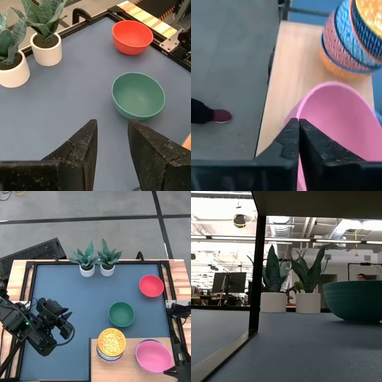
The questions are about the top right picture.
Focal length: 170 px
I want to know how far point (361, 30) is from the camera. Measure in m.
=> roughly 0.210 meters
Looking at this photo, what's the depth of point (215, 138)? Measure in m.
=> roughly 1.058 meters
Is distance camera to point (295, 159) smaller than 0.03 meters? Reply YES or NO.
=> NO
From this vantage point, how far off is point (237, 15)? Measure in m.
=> roughly 1.520 meters
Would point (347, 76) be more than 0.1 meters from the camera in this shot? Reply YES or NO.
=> YES
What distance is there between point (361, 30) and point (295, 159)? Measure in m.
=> roughly 0.203 meters
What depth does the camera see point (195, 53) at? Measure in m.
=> roughly 1.335 meters
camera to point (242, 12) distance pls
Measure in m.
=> roughly 1.538 meters
